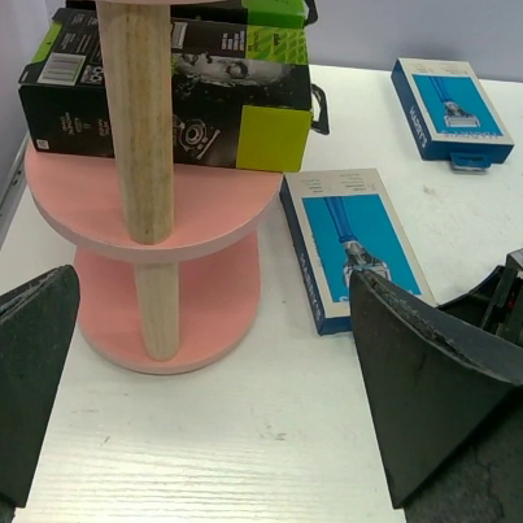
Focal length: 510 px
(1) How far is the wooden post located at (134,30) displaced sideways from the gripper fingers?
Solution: left by 3.5 centimeters
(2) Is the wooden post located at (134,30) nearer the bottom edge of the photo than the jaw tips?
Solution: no
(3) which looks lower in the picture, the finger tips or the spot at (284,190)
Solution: the finger tips
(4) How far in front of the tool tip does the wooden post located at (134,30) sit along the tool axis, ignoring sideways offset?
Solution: 10.1 centimeters
